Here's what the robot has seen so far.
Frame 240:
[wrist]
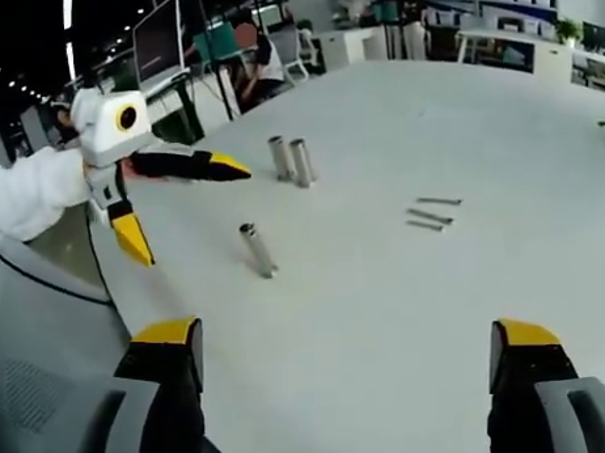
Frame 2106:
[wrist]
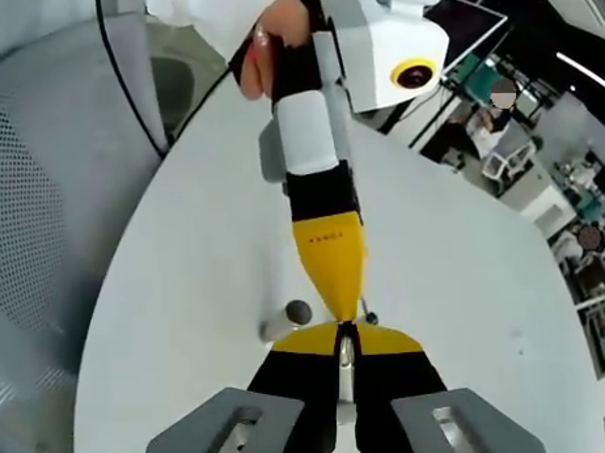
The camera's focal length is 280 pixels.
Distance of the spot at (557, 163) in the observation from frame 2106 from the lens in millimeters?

3066 mm

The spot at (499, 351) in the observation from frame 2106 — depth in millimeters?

322 mm

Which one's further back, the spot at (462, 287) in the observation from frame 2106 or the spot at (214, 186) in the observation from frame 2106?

The spot at (462, 287) in the observation from frame 2106

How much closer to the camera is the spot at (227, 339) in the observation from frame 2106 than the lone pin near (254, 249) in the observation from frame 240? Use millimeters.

37 mm

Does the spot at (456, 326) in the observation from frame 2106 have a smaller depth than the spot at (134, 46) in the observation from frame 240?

Yes

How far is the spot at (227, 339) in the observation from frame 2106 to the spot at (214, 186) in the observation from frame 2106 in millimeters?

165 mm

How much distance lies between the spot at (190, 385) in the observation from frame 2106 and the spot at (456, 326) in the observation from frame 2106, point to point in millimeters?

326 mm

